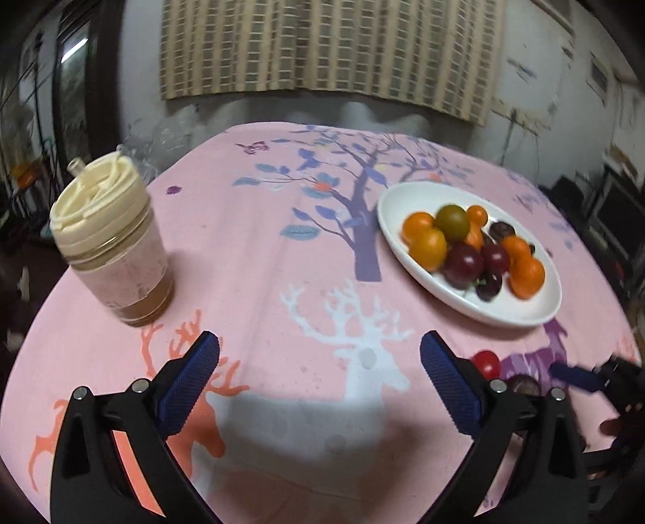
Q1. how far away is point 143,436 from the camera in this shot
Measure in centimeters. Roughly is fine. Return JSON.
A1. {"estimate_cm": 4}

Q2. From where the camera sits, does point 478,313 lie nearer than point 307,54? Return JSON.
A2. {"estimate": true}

Q3. Determine whether point 309,97 or point 331,245 is closer to the camera. Return JSON.
A3. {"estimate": "point 331,245"}

Q4. which is nearer, point 440,329 or point 169,208
Return JSON.
A4. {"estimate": "point 440,329"}

Q5. how far is point 309,97 from point 331,245 in real life
Measure in centimeters. Roughly is fine. Return JSON.
A5. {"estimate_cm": 91}

Q6. Give the 3D distance separating point 169,208 and point 478,313. Measure in centimeters. Roughly is fine. Return JSON.
A6. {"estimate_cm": 35}

